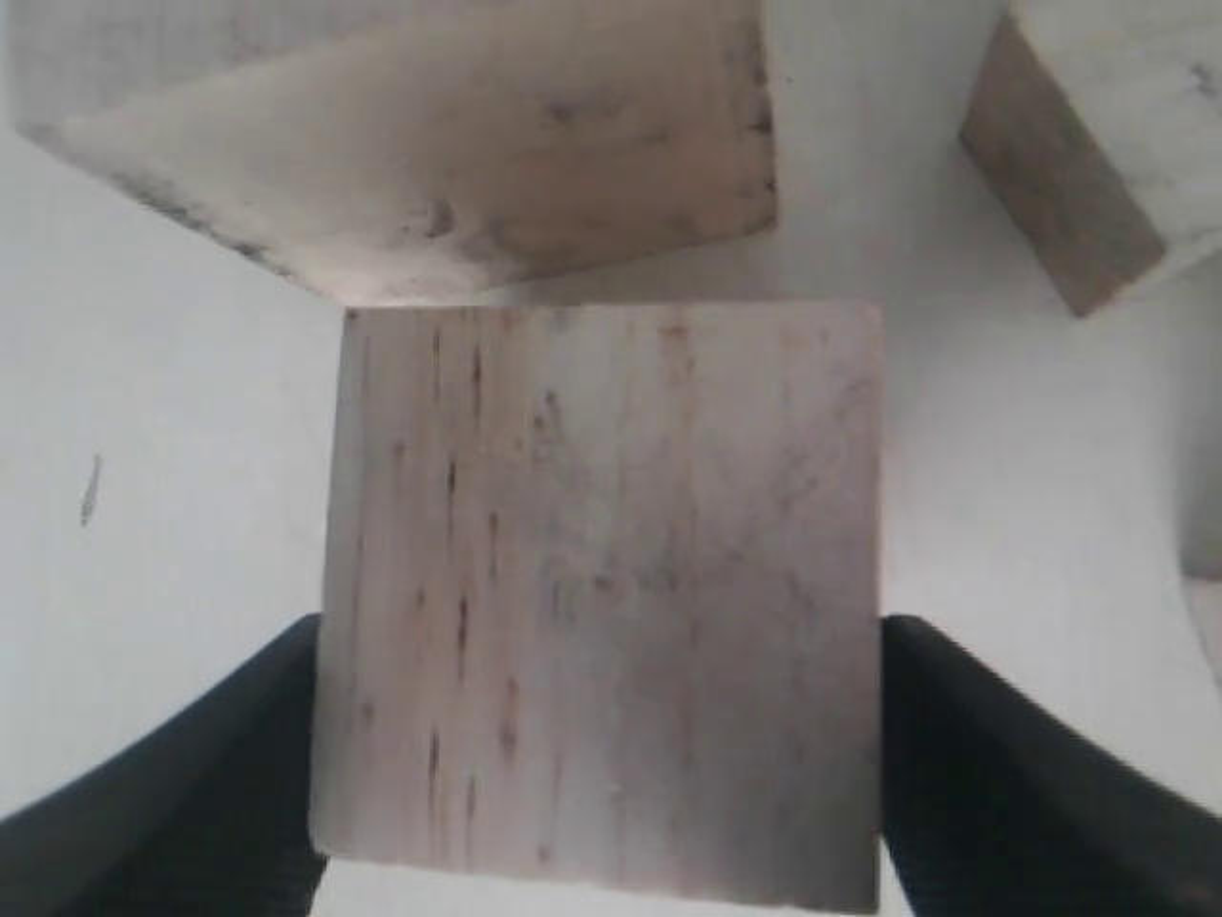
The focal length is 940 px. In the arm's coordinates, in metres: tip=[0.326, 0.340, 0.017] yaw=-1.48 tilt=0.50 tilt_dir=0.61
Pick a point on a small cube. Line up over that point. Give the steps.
Small cube: at (1108, 136)
Going straight down, the gripper lands at: (620, 683)
Offset right in the image ≈ 0.057 m
Offset up in the image ≈ 0.067 m
Image right, in the arm's axes = (cos(yaw), sin(yaw)) = (cos(-1.48), sin(-1.48)) = (0.091, -0.996)
Image up, in the arm's axes = (-sin(yaw), cos(yaw)) = (0.996, 0.091)
Move = offset right × image right + offset up × image up = 0.057 × (0.091, -0.996) + 0.067 × (0.996, 0.091) = (0.072, -0.051) m
Target = tip + move = (0.326, 0.340) + (0.072, -0.051) = (0.398, 0.289) m
Distance to move = √(0.072² + (-0.051)²) = 0.088 m
Lined up before moving (within 0.02 m)? 0.088 ≥ 0.02, so no
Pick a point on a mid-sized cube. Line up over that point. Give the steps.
Mid-sized cube: at (602, 593)
Going straight down, the gripper lands at: (620, 683)
Offset right in the image ≈ 0.004 m
Offset up in the image ≈ 0.014 m
Image right, in the arm's axes = (cos(yaw), sin(yaw)) = (cos(-1.48), sin(-1.48)) = (0.091, -0.996)
Image up, in the arm's axes = (-sin(yaw), cos(yaw)) = (0.996, 0.091)
Move = offset right × image right + offset up × image up = 0.004 × (0.091, -0.996) + 0.014 × (0.996, 0.091) = (0.014, -0.003) m
Target = tip + move = (0.326, 0.340) + (0.014, -0.003) = (0.340, 0.337) m
Distance to move = √(0.014² + (-0.003)²) = 0.014 m
Lined up before moving (within 0.02 m)? 0.014 < 0.02, so yes
